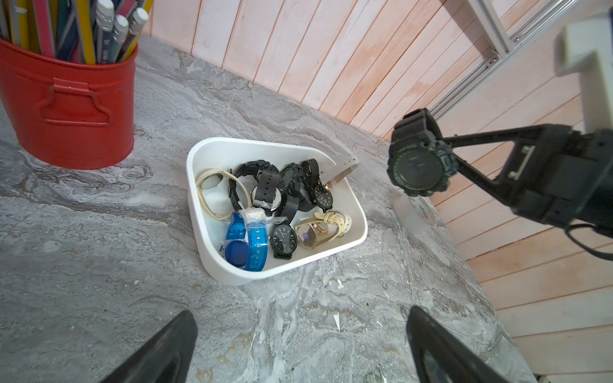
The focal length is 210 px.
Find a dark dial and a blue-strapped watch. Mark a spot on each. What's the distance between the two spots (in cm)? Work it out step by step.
Dark dial: at (284, 236), depth ~ 29.4 cm
Blue-strapped watch: at (252, 254), depth ~ 19.8 cm
Difference across the image ~ 2.2 cm
Depth difference = 29.4 - 19.8 = 9.6 cm
Total distance = sqrt(difference across the image**2 + depth difference**2) = sqrt(2.2**2 + 9.6**2) = 9.8 cm
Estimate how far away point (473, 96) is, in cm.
66.8
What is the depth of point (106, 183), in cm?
22.6
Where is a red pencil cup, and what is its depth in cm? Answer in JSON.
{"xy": [69, 102], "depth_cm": 16.8}
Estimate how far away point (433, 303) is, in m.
0.422
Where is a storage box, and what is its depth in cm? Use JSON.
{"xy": [220, 152], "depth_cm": 26.2}
